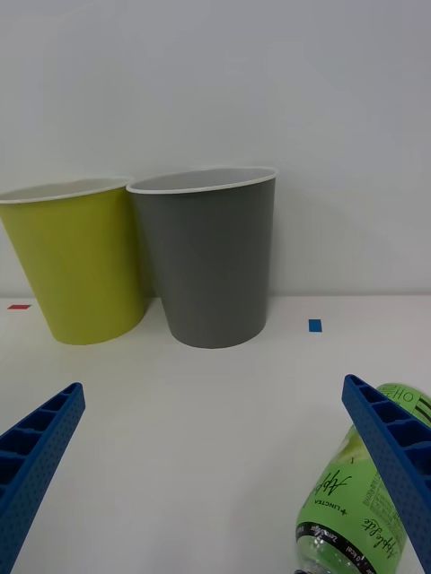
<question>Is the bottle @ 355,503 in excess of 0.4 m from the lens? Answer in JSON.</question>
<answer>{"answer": false}</answer>
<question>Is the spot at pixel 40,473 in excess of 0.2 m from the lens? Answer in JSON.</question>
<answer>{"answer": false}</answer>
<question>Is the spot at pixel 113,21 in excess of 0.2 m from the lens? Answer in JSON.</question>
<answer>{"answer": true}</answer>
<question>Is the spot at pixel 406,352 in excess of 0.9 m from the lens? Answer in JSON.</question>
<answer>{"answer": false}</answer>
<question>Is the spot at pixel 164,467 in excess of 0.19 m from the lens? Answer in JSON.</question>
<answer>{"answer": true}</answer>
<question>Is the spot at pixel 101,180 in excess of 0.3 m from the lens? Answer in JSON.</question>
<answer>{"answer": true}</answer>
